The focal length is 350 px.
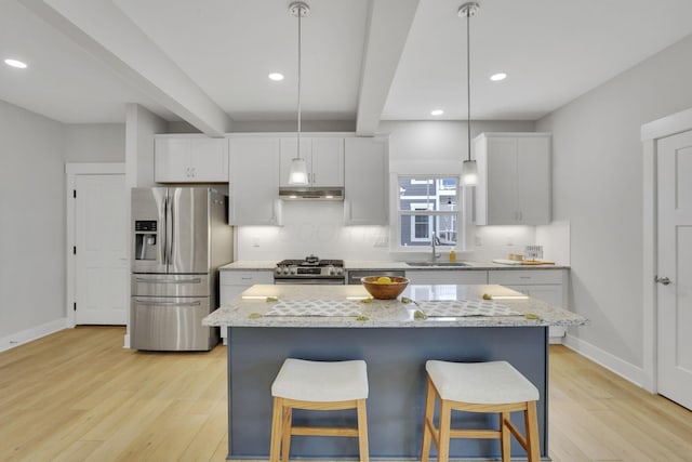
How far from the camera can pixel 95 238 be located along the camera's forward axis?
4656mm

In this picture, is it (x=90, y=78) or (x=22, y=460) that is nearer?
(x=22, y=460)

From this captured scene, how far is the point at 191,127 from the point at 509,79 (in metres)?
3.85

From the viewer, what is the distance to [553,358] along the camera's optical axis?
3.64 meters

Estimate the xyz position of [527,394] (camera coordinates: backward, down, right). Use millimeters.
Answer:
(-1561, 730, 810)

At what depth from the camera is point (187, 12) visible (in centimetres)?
224

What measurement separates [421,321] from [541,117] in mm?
3892

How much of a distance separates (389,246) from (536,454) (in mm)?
3069

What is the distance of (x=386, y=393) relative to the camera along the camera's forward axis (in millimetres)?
1996

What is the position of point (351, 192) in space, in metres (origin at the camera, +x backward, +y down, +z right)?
(-4.23, -0.47, 0.07)

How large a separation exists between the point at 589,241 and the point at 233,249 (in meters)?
4.09

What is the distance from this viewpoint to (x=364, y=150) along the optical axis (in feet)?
13.9

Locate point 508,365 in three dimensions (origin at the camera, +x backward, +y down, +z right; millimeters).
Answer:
(-1807, 694, 842)

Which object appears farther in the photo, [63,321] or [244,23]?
[63,321]

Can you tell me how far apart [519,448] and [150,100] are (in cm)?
446

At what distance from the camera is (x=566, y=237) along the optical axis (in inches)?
156

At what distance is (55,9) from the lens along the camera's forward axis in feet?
5.76

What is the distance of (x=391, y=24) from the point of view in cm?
194

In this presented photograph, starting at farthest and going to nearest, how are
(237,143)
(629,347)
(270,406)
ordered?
(237,143)
(629,347)
(270,406)

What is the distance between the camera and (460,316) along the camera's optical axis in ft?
5.87

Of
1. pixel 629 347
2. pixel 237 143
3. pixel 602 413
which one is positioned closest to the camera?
pixel 602 413

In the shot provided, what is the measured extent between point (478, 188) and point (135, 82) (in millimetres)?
3765

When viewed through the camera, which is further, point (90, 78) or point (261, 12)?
point (90, 78)
